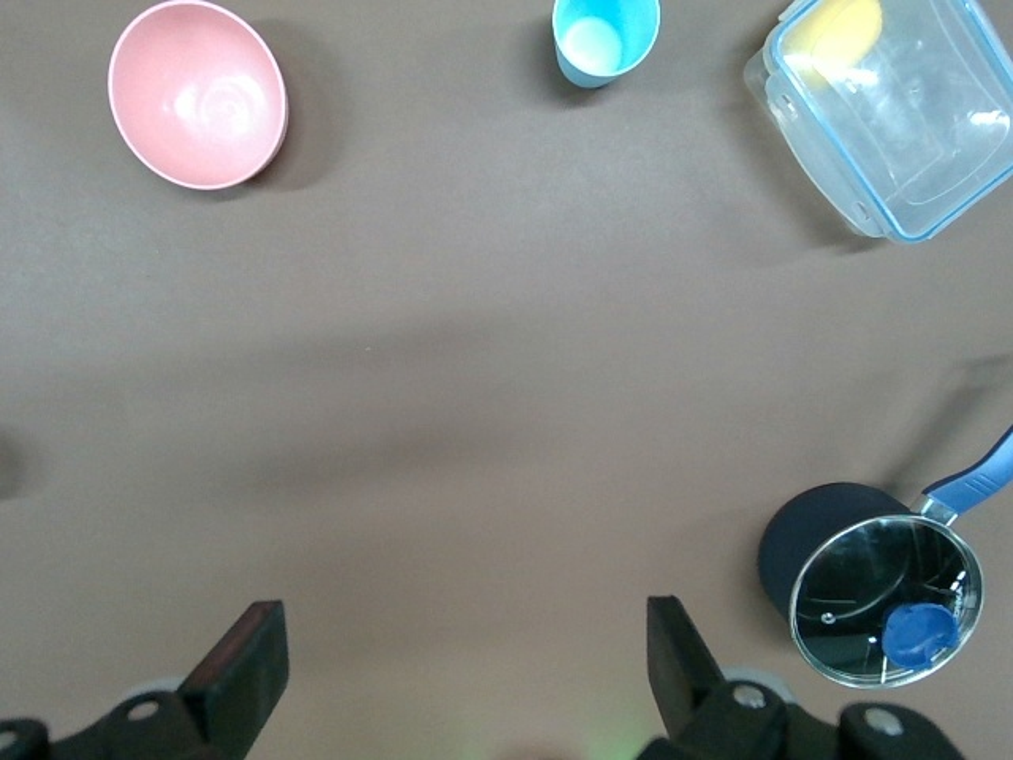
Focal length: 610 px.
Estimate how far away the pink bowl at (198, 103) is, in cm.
48.7
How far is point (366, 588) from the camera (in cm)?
62.3
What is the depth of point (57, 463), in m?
0.59
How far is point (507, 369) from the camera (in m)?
0.57
